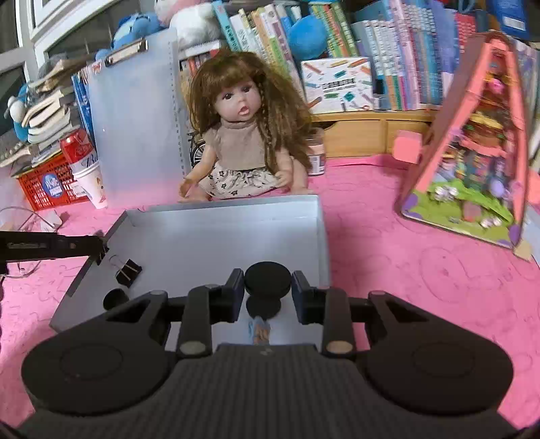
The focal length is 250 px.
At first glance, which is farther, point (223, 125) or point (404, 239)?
point (223, 125)

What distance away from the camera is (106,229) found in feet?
1.283

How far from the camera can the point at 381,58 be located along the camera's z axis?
337 millimetres

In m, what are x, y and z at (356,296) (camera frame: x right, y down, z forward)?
(0.087, 0.079, 0.225)

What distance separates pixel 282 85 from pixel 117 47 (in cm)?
37.7

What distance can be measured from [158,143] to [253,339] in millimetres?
355

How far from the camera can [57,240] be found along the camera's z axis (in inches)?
6.97

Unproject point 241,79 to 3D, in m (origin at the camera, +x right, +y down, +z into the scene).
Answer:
(-0.033, -0.181, 0.302)

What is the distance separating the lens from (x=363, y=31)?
32.5 cm

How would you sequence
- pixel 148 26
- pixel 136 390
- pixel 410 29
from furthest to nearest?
pixel 148 26
pixel 410 29
pixel 136 390

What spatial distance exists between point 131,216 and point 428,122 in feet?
1.777

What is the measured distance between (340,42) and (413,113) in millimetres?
189

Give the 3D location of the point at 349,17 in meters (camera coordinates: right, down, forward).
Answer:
(0.160, -0.384, 0.357)

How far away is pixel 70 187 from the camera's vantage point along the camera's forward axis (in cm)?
50.2

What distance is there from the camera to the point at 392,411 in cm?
3.3

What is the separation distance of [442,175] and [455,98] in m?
0.094

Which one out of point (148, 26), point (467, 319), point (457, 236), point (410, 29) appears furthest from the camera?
point (148, 26)

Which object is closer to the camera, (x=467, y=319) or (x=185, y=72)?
(x=467, y=319)

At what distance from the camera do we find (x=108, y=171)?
430mm

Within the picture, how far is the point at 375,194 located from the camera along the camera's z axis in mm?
349

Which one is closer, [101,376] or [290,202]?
[101,376]

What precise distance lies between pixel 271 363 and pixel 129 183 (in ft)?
1.561

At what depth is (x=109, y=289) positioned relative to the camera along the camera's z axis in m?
0.266
